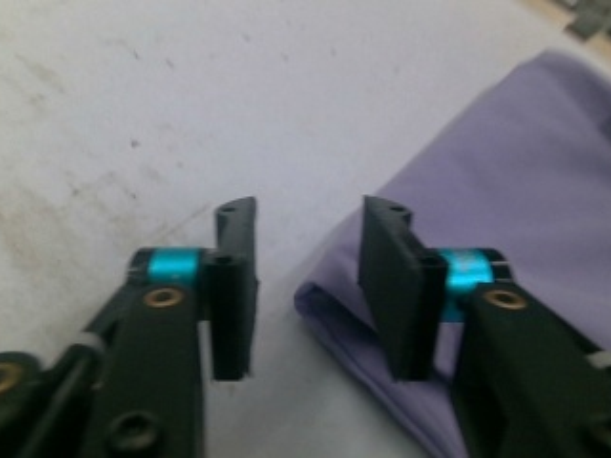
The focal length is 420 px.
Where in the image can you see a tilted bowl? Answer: I can't tell, because I don't see any tilted bowl.
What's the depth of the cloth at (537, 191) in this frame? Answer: 189 millimeters from the camera.
